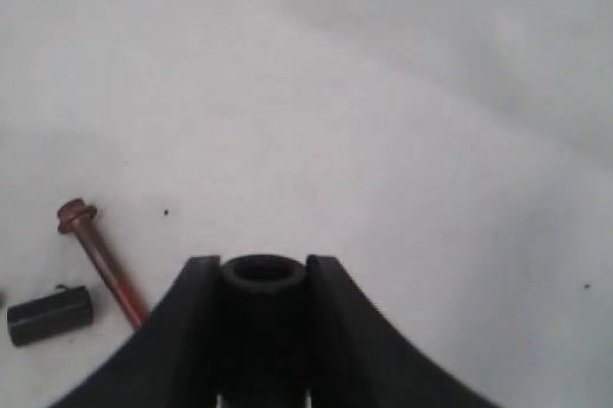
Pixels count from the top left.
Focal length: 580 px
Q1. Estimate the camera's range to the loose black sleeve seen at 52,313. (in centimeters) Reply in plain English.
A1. From the viewpoint of this photo, the loose black sleeve seen at 52,313 is 25.3 cm away.

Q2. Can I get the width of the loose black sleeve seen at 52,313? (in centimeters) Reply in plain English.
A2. Width-wise, the loose black sleeve seen at 52,313 comes in at 1.7 cm.

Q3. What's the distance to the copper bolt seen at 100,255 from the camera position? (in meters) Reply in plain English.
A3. The copper bolt seen at 100,255 appears at a camera distance of 0.269 m.

